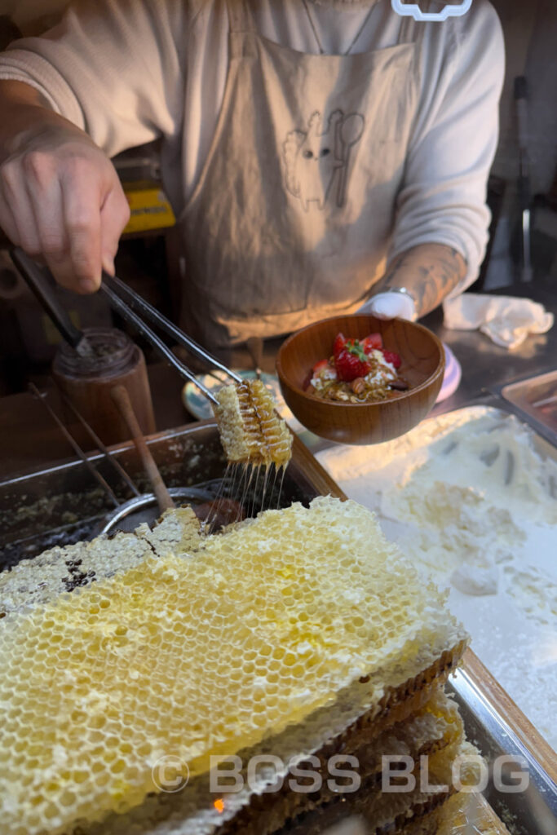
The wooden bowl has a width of 14.8 cm.
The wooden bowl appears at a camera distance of 59.3 cm.
